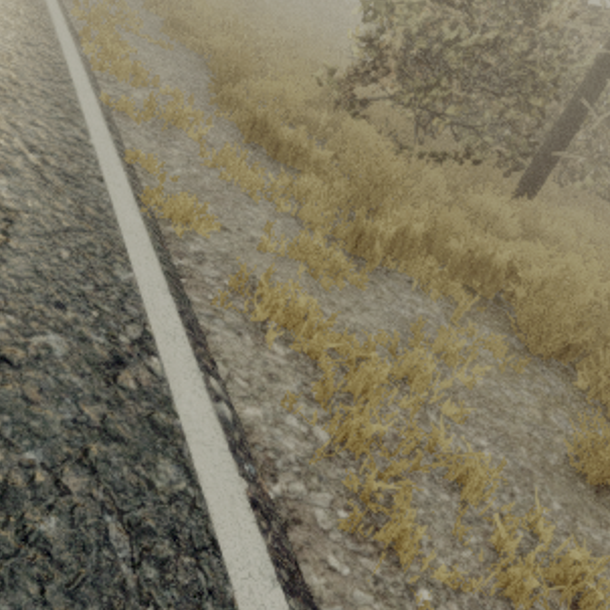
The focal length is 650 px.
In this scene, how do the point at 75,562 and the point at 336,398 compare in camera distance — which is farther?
the point at 336,398

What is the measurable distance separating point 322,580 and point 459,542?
2.51 ft

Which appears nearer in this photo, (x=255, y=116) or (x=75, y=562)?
(x=75, y=562)

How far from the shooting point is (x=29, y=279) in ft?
8.52

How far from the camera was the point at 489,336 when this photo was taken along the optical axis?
4.50 meters

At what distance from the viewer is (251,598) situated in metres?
1.95

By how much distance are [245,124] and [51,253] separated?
370 cm

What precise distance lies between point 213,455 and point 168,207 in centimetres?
193

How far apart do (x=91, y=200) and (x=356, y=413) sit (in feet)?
5.90

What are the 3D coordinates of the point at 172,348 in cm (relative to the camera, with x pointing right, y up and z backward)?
(-55, -16, -271)

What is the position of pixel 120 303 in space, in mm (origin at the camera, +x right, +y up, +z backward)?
(-794, 23, -2783)

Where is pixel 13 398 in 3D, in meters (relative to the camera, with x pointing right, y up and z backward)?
(-0.91, -0.27, -2.07)

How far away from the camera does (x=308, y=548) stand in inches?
92.3

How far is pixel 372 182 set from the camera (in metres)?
5.78

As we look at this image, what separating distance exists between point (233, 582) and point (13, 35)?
5237 mm

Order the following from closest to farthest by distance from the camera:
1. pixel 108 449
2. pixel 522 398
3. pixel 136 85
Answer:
pixel 108 449
pixel 522 398
pixel 136 85

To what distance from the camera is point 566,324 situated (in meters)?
4.49

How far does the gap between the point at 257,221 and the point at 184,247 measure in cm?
102

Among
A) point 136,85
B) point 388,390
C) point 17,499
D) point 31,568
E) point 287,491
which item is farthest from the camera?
point 136,85

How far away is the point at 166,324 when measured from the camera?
2836 millimetres

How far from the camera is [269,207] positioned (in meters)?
5.03

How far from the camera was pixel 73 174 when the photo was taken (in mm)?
3603

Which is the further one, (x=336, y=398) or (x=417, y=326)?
(x=417, y=326)
